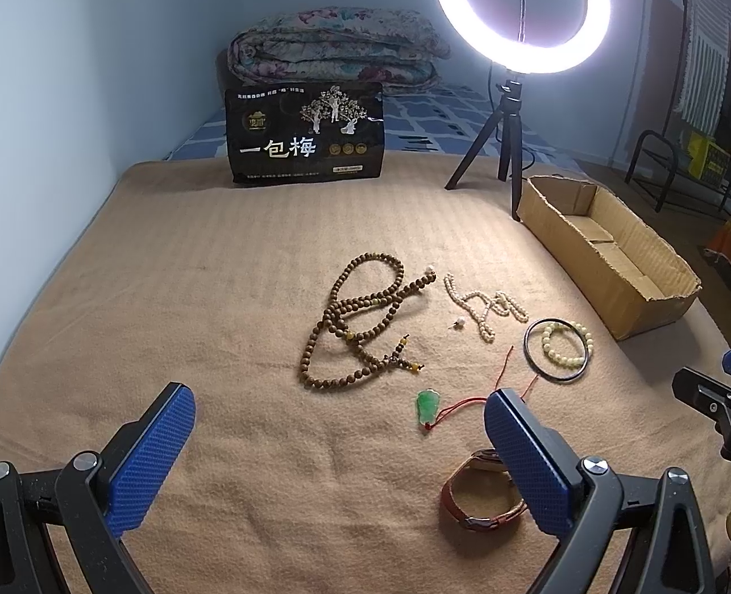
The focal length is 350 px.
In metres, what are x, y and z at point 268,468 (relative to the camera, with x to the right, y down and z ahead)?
(-0.065, 0.120, 0.216)

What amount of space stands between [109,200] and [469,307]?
1.851ft

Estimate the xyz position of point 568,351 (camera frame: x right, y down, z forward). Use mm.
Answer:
(201, 53, 300)

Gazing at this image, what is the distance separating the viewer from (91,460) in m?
0.058

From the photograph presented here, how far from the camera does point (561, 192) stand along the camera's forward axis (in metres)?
0.467

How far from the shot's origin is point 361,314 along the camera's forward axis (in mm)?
324

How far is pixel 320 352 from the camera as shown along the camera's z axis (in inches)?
11.42

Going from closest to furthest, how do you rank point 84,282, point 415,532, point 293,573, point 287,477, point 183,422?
point 183,422 < point 293,573 < point 415,532 < point 287,477 < point 84,282

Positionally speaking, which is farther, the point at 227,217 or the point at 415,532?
the point at 227,217

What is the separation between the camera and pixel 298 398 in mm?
256

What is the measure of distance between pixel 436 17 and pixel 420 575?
5.615 ft

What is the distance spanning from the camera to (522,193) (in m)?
0.450

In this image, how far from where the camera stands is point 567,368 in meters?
0.286

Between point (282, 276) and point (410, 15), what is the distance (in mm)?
1065

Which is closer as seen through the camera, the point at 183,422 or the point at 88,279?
the point at 183,422

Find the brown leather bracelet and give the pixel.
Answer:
(471,505)

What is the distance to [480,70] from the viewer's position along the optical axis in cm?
138.5

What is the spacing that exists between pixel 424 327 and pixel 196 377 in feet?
0.665
